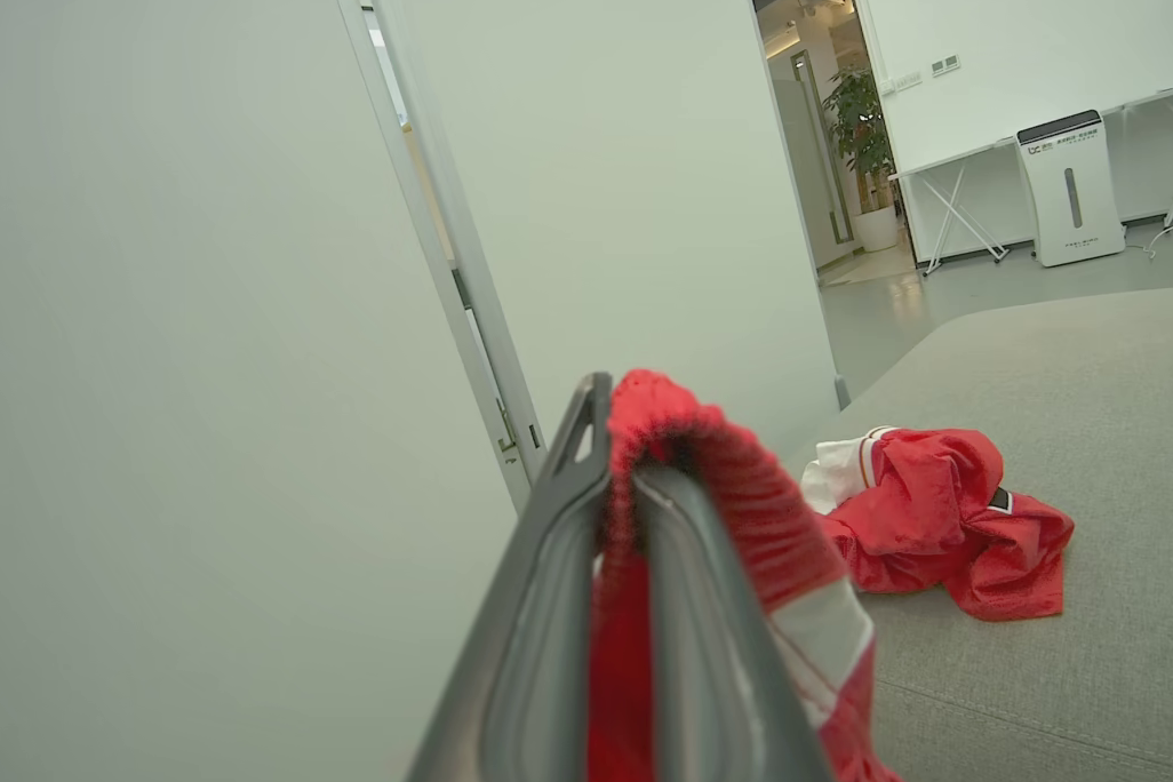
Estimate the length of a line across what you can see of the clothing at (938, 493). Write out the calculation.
Real span ≈ 12.6 cm
Opposite edges: (926, 586), (947, 430)
Apparent span = √((947 − 926)² + (586 − 430)²) = 157 px
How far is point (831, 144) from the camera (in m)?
4.611
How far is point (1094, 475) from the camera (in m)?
0.504
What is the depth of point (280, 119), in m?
0.612
